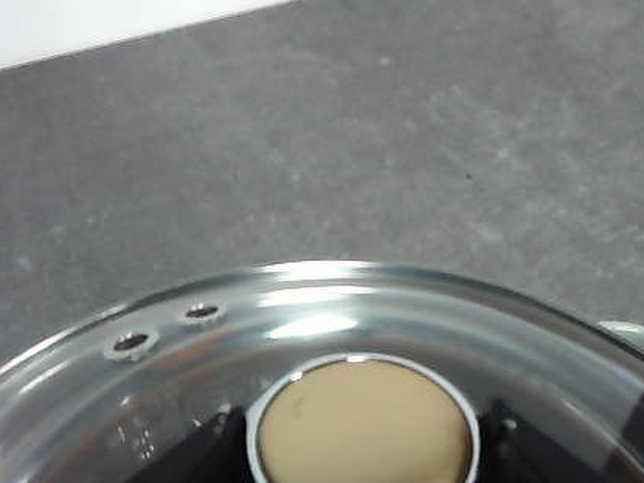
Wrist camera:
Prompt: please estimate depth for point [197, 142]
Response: Estimated at 52.5 cm.

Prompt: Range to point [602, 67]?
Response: Maybe 59.4 cm.

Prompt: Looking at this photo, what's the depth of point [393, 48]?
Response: Roughly 61.5 cm from the viewpoint.

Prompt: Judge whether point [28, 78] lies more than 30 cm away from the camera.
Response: Yes

